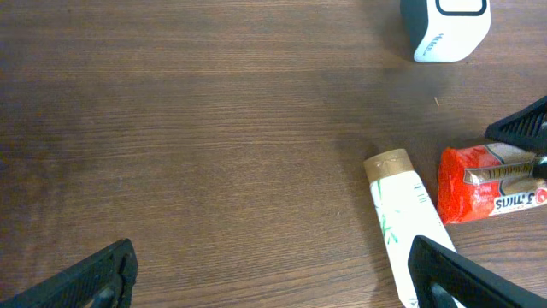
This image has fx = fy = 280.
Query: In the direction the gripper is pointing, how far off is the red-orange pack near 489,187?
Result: Estimated 15.9 cm.
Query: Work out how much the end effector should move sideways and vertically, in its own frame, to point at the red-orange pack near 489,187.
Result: It's 21.3 cm right and 7.7 cm down.
